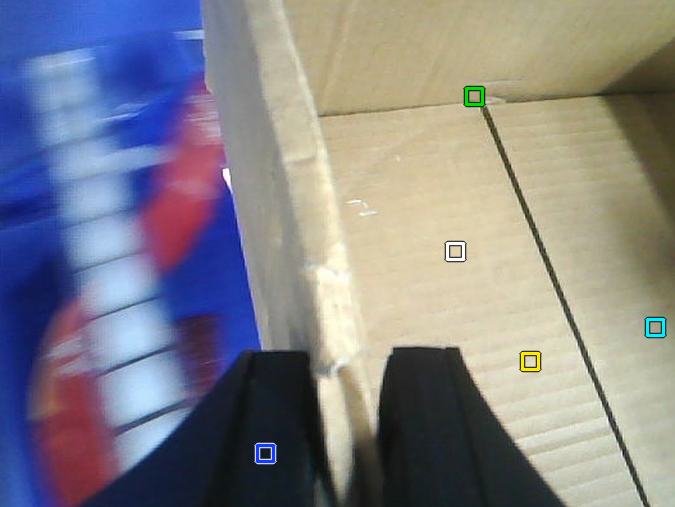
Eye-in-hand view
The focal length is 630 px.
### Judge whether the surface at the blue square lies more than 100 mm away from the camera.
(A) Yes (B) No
B

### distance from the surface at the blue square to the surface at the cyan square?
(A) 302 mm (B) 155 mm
A

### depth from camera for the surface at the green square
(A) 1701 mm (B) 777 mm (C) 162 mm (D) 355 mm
D

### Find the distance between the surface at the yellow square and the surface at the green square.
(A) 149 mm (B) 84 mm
A

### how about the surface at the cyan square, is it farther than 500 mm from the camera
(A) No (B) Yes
A

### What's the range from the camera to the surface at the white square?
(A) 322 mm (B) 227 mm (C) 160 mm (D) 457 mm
A

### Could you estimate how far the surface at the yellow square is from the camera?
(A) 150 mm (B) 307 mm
B

